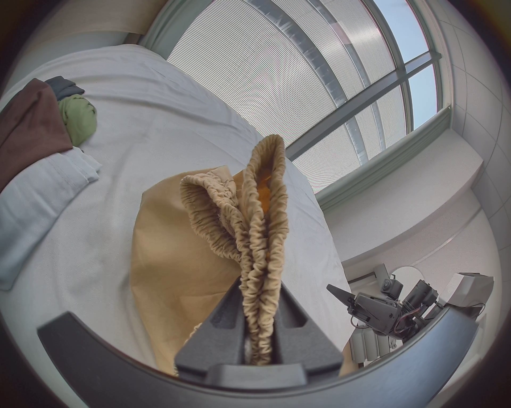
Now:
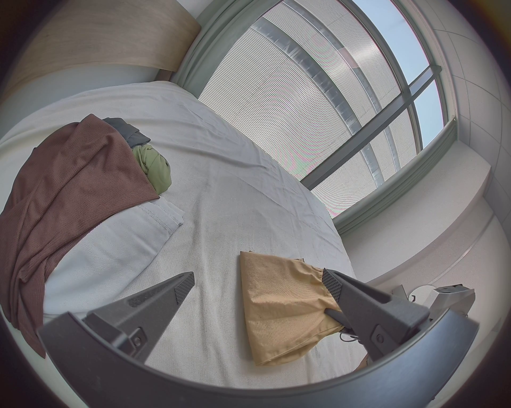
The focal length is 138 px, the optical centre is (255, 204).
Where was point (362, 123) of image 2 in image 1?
[348, 97]
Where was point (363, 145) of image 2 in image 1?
[348, 118]
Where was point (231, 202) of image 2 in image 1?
[174, 157]
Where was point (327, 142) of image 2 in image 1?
[311, 111]
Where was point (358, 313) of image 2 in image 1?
on the gripper
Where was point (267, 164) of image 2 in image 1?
[240, 127]
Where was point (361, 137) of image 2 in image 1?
[347, 110]
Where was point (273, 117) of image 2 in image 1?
[251, 79]
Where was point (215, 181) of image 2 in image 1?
[158, 133]
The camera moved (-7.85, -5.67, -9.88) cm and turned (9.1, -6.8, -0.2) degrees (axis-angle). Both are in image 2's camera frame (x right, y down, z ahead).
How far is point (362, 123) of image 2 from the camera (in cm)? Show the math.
Same point in image 1: (348, 97)
Lens distortion: too large to triangulate
Estimated depth ≈ 106.5 cm
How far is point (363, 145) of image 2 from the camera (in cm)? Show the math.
Same point in image 1: (348, 118)
Lens distortion: too large to triangulate
Estimated depth ≈ 108.7 cm
